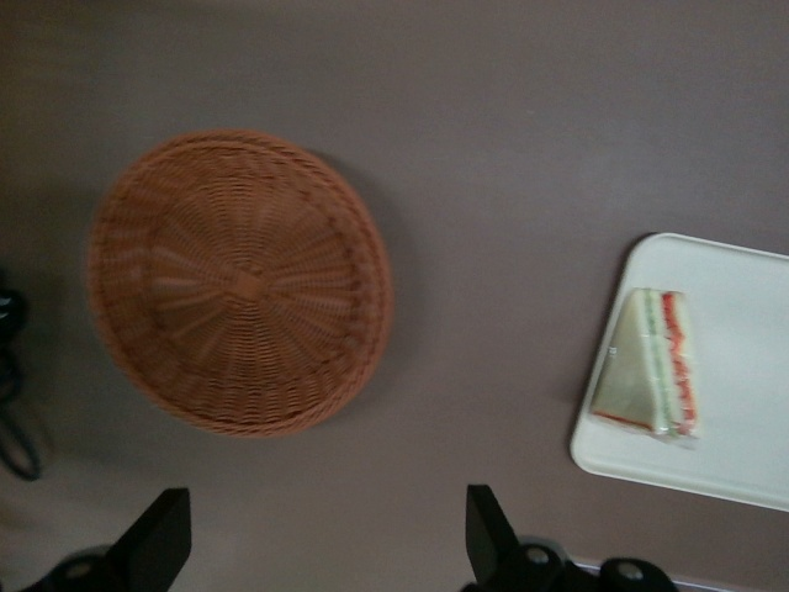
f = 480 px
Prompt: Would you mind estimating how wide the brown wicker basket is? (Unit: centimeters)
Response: 28.9 centimeters

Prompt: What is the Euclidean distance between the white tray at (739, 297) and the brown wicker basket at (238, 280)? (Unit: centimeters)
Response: 50.3 centimeters

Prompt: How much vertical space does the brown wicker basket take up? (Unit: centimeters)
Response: 5.2 centimeters

